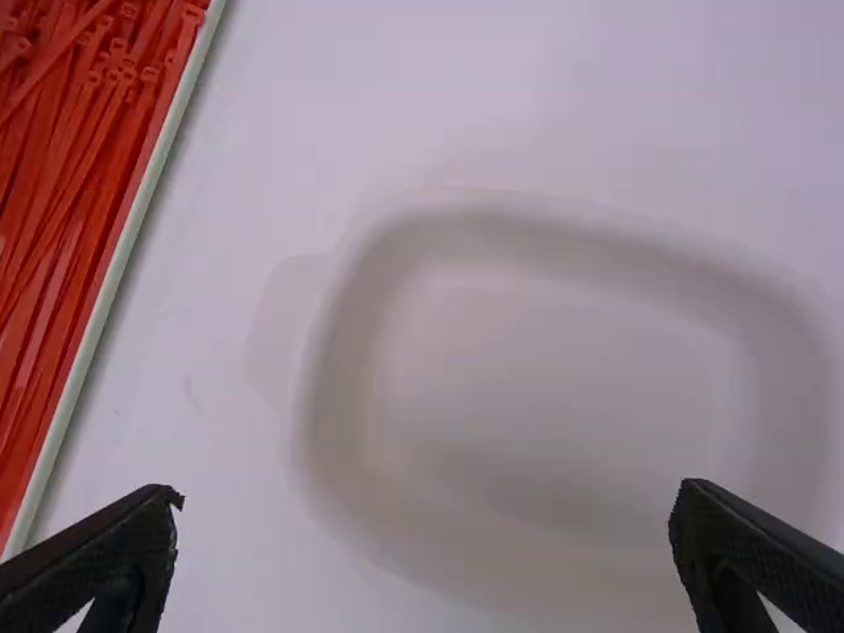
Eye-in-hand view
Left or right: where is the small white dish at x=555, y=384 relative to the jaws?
right
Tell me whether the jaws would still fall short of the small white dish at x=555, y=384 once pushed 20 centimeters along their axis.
no
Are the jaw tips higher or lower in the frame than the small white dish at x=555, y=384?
lower
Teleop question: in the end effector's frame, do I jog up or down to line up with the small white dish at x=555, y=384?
down
